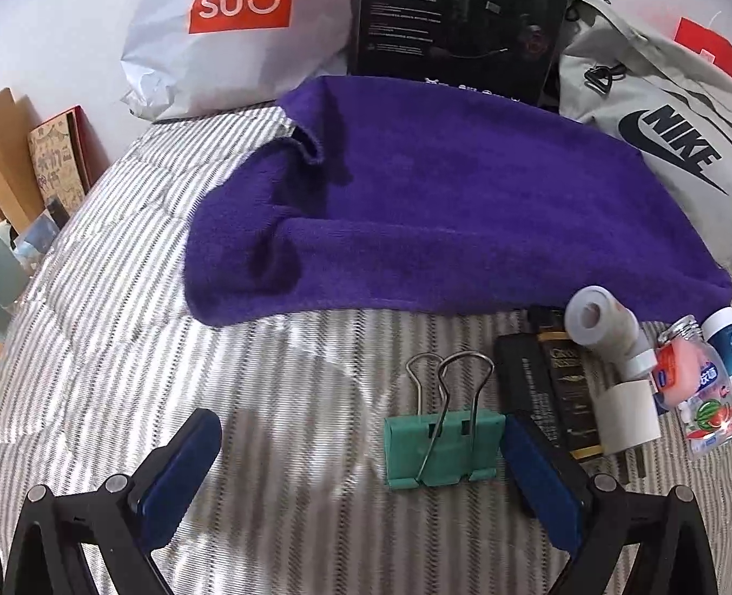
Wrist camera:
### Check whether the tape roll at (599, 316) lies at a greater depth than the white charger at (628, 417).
Yes.

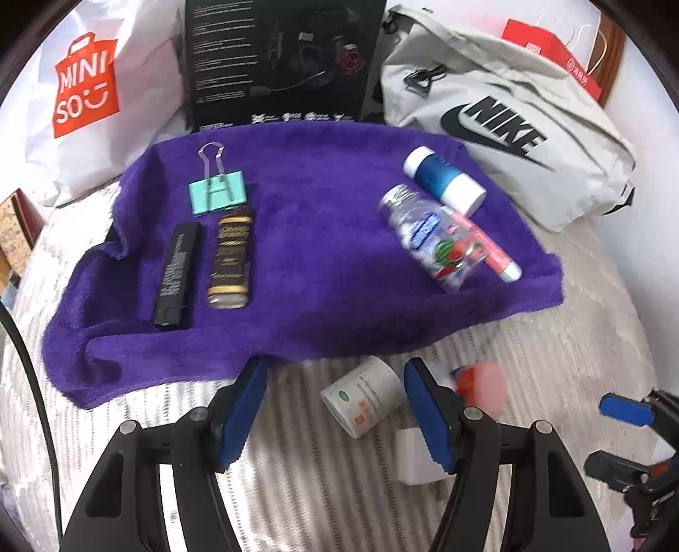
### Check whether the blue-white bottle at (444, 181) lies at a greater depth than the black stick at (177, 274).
Yes.

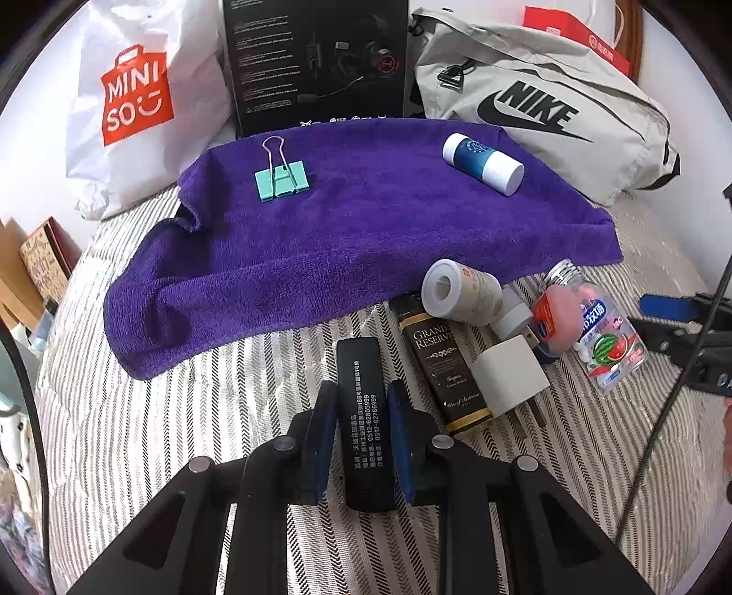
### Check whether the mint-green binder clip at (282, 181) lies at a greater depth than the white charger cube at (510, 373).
Yes.

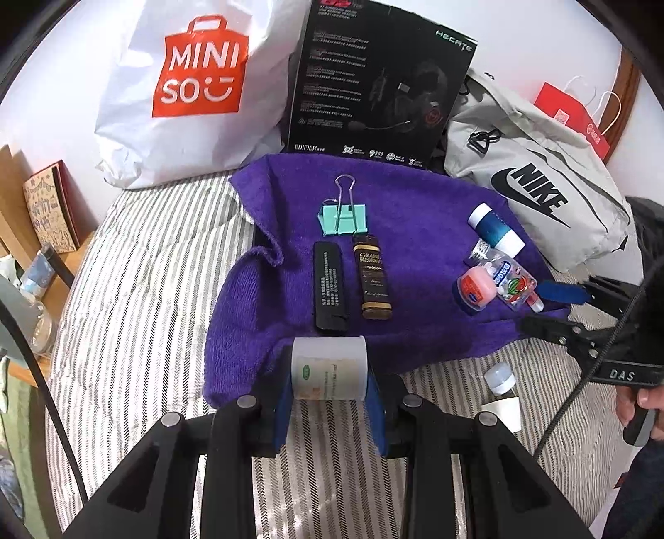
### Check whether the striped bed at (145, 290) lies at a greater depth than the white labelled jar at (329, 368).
Yes.

